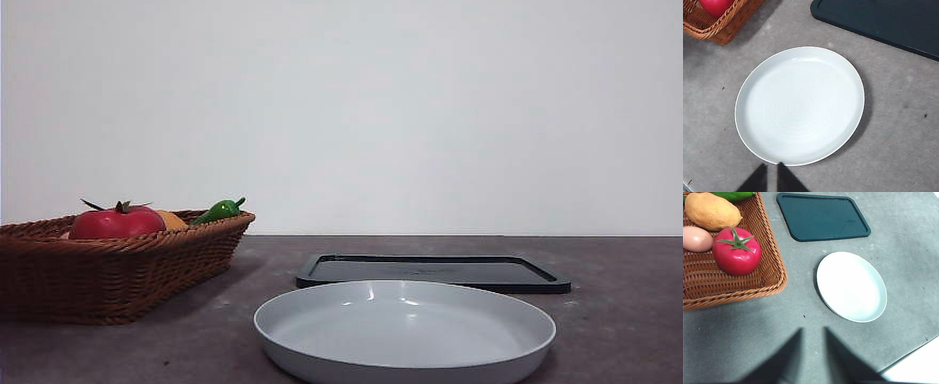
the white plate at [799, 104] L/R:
right
